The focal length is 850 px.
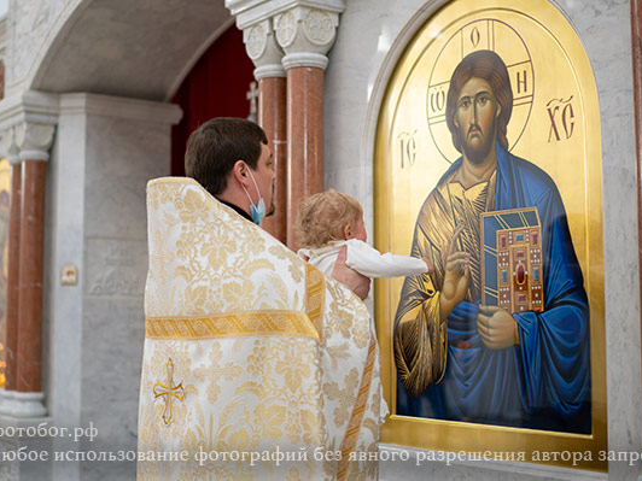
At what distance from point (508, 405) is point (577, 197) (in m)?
0.93

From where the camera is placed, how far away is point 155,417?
6.74 ft

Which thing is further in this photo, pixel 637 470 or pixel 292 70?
pixel 292 70

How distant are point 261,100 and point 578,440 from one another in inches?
101

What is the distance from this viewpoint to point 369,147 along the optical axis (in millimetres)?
4293

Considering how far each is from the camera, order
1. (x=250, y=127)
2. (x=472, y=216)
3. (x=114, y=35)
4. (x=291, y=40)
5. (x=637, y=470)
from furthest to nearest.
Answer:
(x=114, y=35)
(x=291, y=40)
(x=472, y=216)
(x=637, y=470)
(x=250, y=127)

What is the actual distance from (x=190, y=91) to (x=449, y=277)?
14.2ft

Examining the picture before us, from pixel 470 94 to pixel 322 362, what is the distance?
215 centimetres

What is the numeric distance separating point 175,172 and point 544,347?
4.88 m

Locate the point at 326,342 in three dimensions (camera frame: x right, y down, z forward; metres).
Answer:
(0.01, 0.24, 1.95)

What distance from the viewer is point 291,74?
4.50 metres

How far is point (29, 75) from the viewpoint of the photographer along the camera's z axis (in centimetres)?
714

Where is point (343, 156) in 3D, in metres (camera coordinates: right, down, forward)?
(0.12, -0.44, 4.43)

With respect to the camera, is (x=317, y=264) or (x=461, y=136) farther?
(x=461, y=136)

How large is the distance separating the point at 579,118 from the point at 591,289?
68 centimetres

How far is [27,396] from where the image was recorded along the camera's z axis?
706cm

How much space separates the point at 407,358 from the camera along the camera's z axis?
4.03m

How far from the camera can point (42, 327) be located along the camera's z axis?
284 inches

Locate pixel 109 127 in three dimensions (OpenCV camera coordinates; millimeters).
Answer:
(-1840, -986, 7374)

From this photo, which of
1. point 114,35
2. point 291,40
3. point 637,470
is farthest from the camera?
point 114,35

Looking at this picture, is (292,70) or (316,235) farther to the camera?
(292,70)

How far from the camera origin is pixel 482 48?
3757mm

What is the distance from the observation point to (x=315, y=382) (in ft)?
6.21
